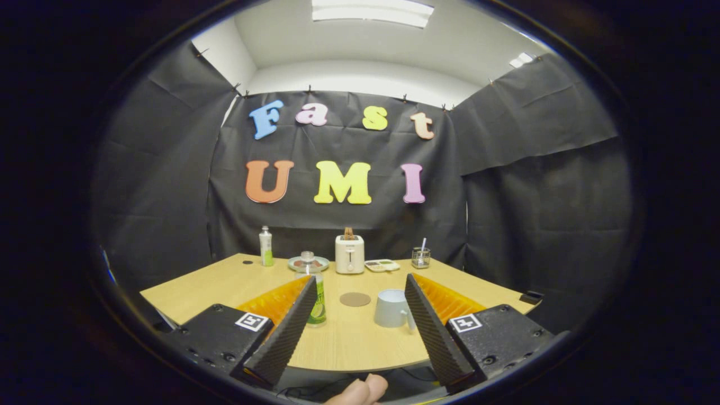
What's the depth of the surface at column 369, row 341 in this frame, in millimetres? 270 mm.
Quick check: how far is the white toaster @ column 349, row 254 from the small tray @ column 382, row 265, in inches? 8.0 in.
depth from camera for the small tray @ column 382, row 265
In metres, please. 0.840 m.
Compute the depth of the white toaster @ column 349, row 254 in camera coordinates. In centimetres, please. 74.2 cm.
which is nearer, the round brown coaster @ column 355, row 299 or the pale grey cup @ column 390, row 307 The pale grey cup.
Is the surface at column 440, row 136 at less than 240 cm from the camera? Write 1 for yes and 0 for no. 1
